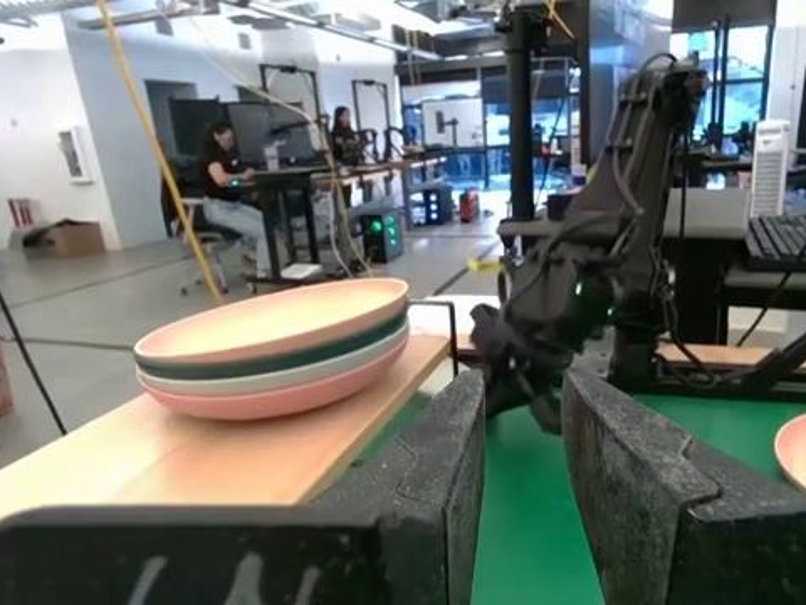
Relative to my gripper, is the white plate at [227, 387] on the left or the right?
left
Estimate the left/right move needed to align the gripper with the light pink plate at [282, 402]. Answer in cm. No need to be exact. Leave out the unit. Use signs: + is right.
-13
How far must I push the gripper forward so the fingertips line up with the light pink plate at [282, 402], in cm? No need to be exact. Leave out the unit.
20
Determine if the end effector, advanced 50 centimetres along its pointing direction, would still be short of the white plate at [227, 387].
no
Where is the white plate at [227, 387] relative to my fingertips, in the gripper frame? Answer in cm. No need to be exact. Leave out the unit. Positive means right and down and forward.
(-16, 10, 19)
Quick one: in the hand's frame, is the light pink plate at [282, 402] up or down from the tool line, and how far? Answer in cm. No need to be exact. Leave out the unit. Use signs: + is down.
11
